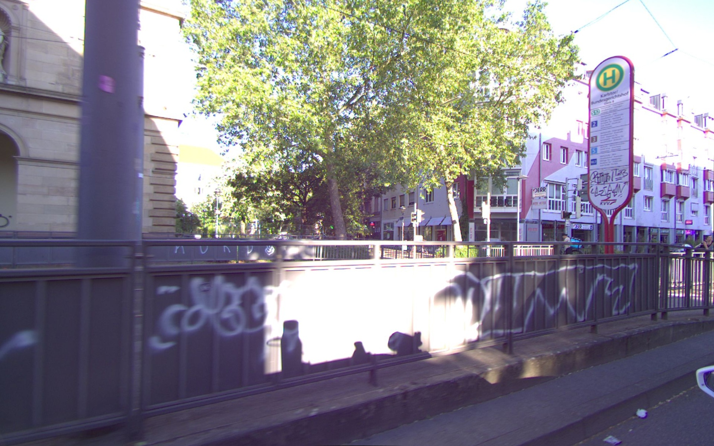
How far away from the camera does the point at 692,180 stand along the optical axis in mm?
48084

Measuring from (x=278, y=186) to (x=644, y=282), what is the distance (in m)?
28.2

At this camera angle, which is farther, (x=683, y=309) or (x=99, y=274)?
(x=99, y=274)

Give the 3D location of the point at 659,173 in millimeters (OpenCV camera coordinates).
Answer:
(34690, -5879, 42383)

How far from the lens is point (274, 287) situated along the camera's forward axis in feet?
28.4

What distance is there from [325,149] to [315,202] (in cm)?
999

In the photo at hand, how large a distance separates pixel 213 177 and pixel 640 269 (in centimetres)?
6988

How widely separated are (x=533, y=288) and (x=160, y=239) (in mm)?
3158

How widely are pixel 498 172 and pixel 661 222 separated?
95.0 feet

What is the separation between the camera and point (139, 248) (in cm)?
186

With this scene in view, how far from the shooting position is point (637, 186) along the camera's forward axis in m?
40.2

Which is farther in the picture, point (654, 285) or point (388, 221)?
point (388, 221)

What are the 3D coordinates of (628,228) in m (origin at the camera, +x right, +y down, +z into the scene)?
(29.11, 0.32, 39.70)

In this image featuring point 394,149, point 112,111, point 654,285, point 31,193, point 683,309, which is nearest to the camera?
point 112,111

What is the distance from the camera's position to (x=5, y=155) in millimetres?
16216

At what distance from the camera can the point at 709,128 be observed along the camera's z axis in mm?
49135

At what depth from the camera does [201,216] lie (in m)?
74.1

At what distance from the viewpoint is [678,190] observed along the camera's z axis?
4448 cm

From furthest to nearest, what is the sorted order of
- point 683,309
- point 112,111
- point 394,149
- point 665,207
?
point 665,207 → point 394,149 → point 683,309 → point 112,111

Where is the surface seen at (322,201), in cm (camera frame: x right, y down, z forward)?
(-297, -187, 2922)

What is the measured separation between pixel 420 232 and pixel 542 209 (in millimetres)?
12421

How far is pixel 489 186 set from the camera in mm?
29942
